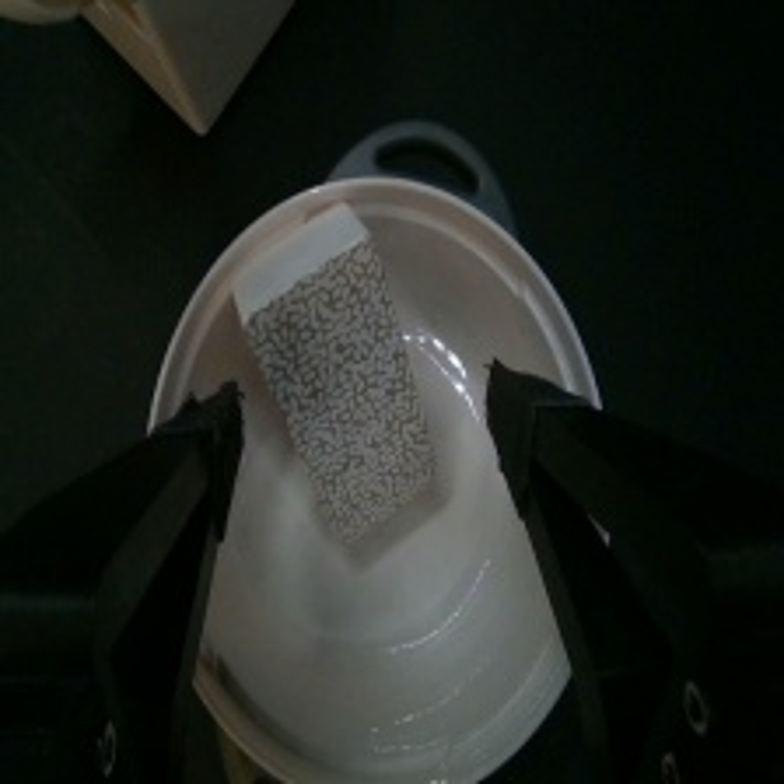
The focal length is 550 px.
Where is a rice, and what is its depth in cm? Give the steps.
Location: (344, 397)
Opposite edges: (281, 405), (403, 354)
Apparent span = √((403 - 281)² + (405 - 354)²) = 132 px
Actual span ≈ 3.4 cm
Distance from the camera = focal length × actual span / apparent span = 550 × 3.4 / 132 = 14.2 cm
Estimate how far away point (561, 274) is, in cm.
19.0
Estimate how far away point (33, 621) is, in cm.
7.0
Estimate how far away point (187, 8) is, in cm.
15.9
